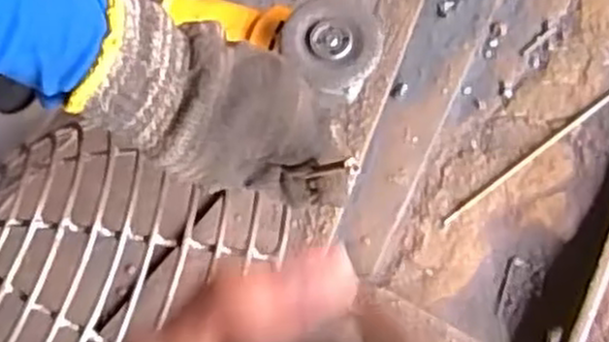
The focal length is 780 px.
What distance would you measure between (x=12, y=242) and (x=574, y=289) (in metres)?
0.424

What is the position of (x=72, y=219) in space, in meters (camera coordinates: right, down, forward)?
(-0.152, 0.032, 0.509)

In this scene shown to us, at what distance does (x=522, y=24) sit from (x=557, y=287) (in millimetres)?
228

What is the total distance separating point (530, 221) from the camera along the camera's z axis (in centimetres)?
62.9

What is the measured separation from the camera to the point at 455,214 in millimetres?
626

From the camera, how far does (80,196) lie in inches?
20.54

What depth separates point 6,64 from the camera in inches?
14.19

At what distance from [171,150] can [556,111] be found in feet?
1.228

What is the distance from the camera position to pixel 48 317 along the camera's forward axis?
0.496m

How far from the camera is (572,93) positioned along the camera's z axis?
0.656 metres

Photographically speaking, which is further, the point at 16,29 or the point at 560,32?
the point at 560,32

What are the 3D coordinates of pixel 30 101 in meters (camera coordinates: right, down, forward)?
(-0.206, -0.052, 0.580)

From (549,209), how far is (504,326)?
10.1 centimetres

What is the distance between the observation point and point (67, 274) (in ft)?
1.642

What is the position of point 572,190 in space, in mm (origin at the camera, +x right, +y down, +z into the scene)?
(218, 16, 633)

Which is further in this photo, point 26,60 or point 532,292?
point 532,292

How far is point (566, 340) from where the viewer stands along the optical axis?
1.930ft

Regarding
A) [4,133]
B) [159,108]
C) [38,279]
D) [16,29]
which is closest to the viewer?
[16,29]

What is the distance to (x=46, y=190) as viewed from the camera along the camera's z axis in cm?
52.5

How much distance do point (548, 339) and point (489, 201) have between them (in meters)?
0.117

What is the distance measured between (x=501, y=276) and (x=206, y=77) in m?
0.334

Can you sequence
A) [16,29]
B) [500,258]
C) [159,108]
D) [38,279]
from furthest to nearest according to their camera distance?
1. [500,258]
2. [38,279]
3. [159,108]
4. [16,29]

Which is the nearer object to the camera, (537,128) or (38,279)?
(38,279)
